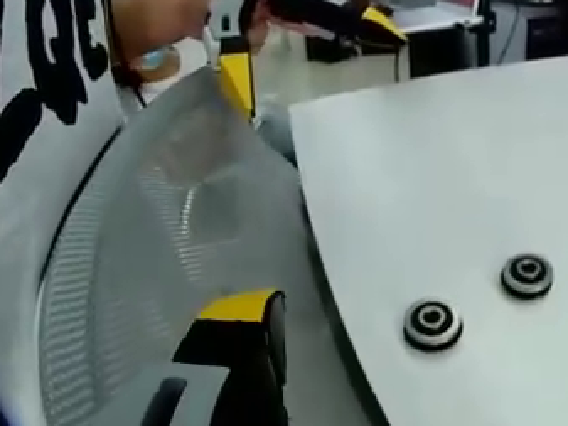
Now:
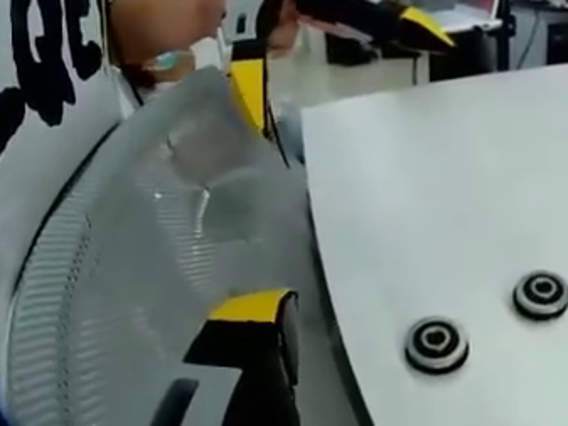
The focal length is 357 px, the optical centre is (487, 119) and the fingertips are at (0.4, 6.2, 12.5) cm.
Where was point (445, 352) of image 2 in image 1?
[440, 330]
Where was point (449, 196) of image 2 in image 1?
[436, 186]
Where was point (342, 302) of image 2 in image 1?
[339, 287]
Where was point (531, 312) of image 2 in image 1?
[518, 291]
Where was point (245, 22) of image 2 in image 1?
[229, 21]
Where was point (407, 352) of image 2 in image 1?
[404, 331]
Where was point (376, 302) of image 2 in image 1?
[372, 286]
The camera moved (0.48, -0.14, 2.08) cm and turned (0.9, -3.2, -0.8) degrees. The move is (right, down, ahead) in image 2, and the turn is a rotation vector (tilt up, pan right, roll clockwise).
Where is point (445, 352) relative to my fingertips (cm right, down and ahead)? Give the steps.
Same point in image 1: (440, 330)
Lens distortion: too large to triangulate
Depth by eye ≈ 19.6 cm
Right of the camera ≈ -2.8 cm
Down from the camera ≈ 15.2 cm
Offset = (right, down, depth) − fingertips = (-2.8, 15.2, 19.6) − (0.4, 6.2, 12.5) = (-3.2, 9.0, 7.1) cm
Would the fingertips close on that exact spot? no
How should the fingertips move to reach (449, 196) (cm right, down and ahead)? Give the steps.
Same point in image 1: (436, 186)
Lens distortion: small
Corrected for the turn = (436, 186) rotated by (-0.9, 3.2, 0.8) degrees = (455, 191)
Disparity in x = 455 − 449 = 6 px, too small to triangulate
Depth by eye ≈ 38.6 cm
Right of the camera = (x − centre x) × depth ÷ focal length = (449 − 487) × 38.6 ÷ 357 = -4.1 cm
Down from the camera = (y − centre y) × depth ÷ focal length = (196 − 119) × 38.6 ÷ 357 = 8.3 cm
Offset = (right, down, depth) − fingertips = (-4.1, 8.3, 38.6) − (0.4, 6.2, 12.5) = (-4.5, 2.1, 26.1) cm
Would the fingertips close on that exact spot? no
